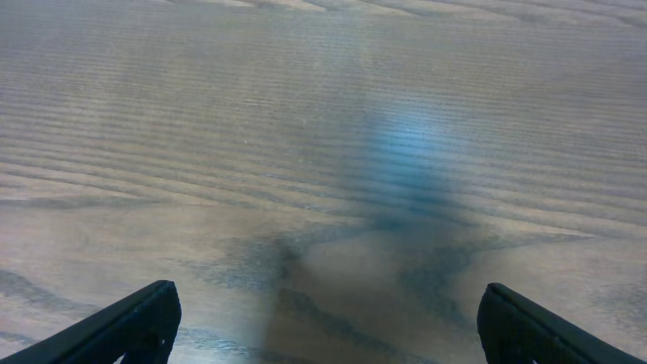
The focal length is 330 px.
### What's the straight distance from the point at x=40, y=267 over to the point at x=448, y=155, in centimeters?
24.6

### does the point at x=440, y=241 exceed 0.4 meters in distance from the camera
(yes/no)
No

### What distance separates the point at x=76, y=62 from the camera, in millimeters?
247

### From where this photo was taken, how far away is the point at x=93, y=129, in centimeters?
21.9

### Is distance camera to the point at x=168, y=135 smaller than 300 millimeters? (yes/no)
Yes

